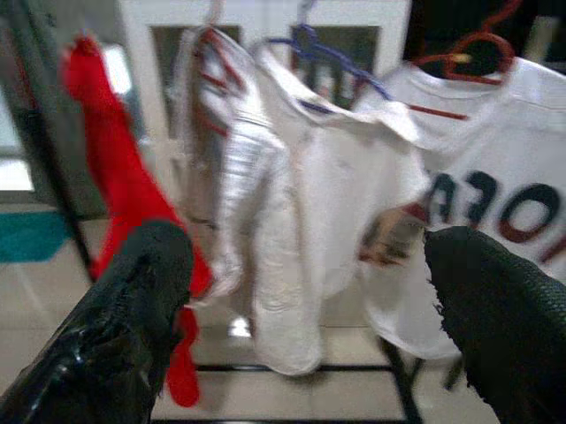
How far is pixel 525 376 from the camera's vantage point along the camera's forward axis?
0.07 metres

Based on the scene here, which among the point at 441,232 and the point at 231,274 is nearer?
the point at 441,232

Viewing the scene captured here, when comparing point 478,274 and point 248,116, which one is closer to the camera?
point 478,274

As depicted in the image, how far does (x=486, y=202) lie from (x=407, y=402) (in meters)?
0.58

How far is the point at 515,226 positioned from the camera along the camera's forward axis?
487 mm

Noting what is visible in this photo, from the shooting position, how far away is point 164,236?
0.09 meters

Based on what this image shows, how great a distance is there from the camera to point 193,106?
1.564 feet

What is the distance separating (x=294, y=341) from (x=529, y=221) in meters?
0.37

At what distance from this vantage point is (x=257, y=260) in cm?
45.0

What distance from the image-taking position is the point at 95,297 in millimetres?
64

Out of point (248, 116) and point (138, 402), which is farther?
point (248, 116)

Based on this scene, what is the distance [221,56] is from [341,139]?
0.568 feet

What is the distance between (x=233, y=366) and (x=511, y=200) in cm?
74.7

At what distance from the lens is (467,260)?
0.275ft

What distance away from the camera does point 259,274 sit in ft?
1.51

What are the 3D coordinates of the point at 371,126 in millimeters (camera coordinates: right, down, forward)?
(97, -96, 403)

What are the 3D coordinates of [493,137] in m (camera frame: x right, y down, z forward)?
(0.267, -0.097, 0.459)

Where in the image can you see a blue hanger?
[332, 55]
